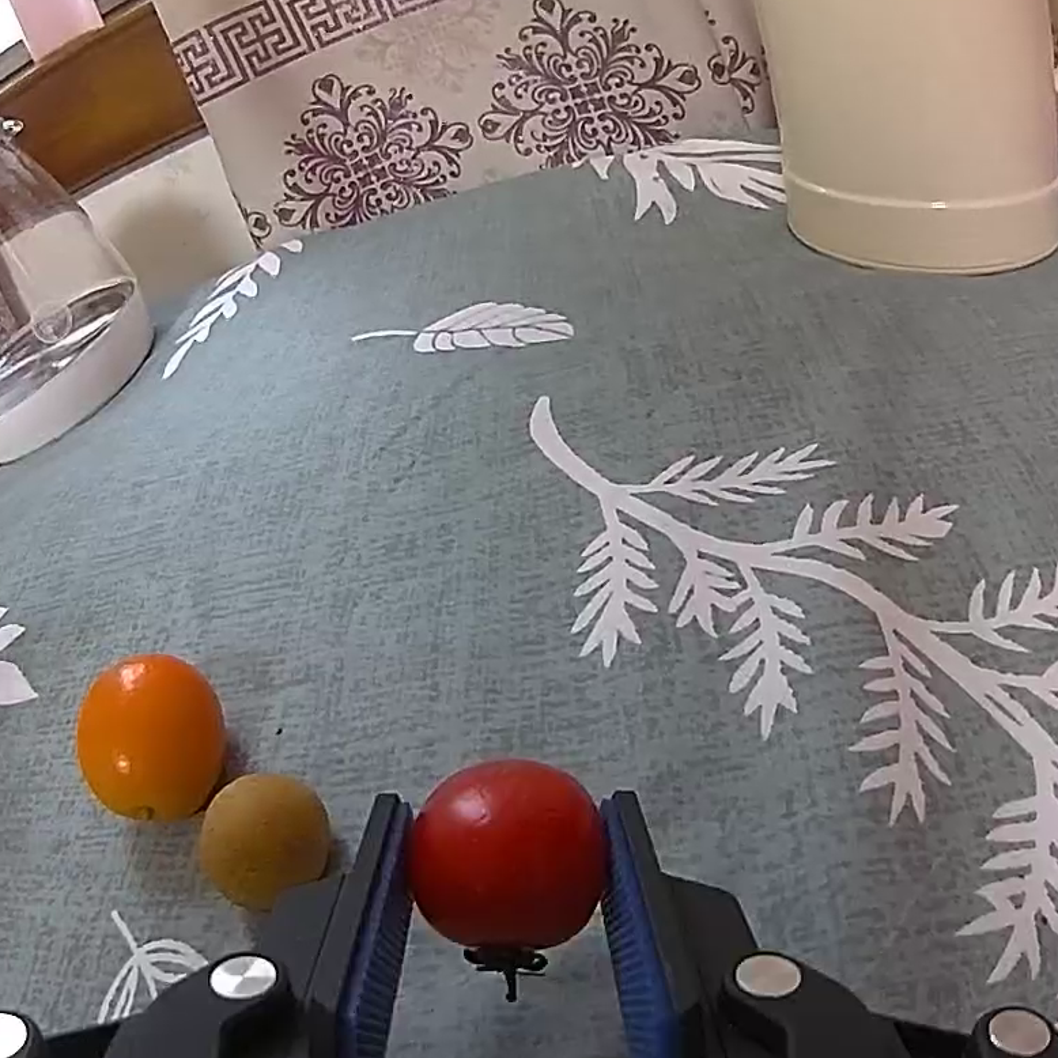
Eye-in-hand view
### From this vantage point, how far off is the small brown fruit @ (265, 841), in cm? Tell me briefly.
Relative to the camera, the small brown fruit @ (265, 841) sits at a depth of 15.4 cm.

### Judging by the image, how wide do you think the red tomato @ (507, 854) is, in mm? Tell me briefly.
Width-wise, the red tomato @ (507, 854) comes in at 28 mm.

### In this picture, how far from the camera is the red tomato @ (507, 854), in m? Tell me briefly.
In this image, the depth of the red tomato @ (507, 854) is roughly 0.104 m.

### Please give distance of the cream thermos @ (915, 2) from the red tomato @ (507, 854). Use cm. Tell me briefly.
The red tomato @ (507, 854) lies at a distance from the cream thermos @ (915, 2) of about 29.5 cm.

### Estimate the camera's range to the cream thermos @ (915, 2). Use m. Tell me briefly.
The cream thermos @ (915, 2) sits 0.206 m from the camera.

